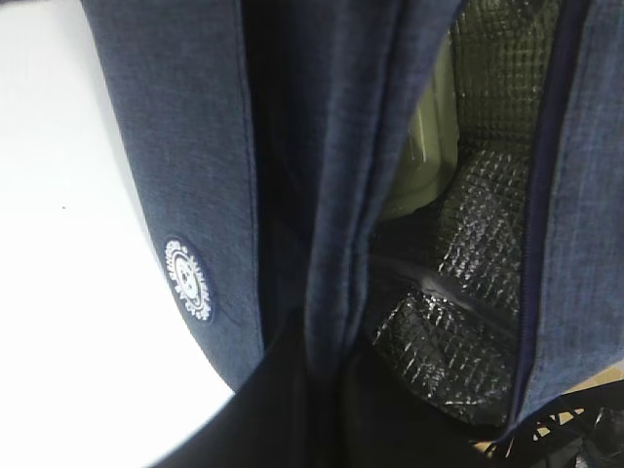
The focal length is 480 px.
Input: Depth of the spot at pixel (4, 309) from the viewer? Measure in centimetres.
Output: Around 22.8 centimetres.
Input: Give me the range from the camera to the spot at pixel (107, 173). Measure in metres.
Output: Around 0.231 metres.
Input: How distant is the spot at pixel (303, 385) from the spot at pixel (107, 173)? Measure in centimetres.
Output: Around 18.2 centimetres.
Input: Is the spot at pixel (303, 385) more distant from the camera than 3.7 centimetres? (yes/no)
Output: Yes.
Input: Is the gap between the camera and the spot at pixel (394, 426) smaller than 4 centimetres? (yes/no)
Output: No.
